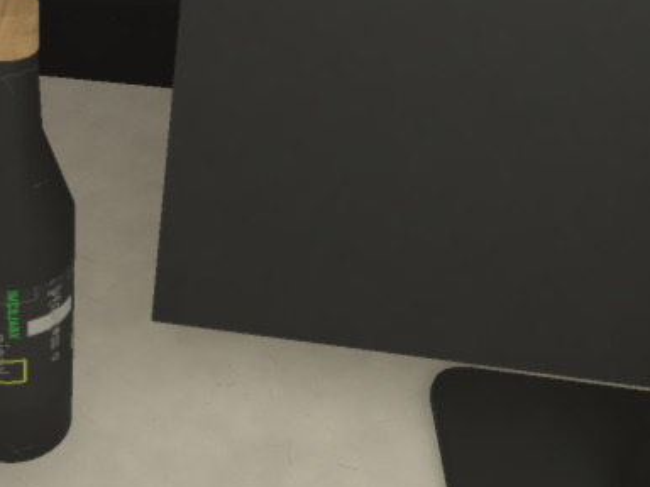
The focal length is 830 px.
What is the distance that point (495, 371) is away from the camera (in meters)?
0.521

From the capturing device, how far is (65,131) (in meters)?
0.672

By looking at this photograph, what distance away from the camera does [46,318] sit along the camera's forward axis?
359 mm

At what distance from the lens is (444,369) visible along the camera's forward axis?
51.6 cm

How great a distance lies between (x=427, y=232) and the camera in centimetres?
35.2

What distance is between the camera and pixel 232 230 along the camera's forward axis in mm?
347

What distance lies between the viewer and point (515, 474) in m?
0.457

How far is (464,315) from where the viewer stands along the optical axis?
37.9 centimetres

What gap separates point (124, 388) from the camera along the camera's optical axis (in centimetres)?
45.9

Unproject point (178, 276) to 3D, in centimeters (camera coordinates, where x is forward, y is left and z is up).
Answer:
(36.0, 6.5, -1.5)
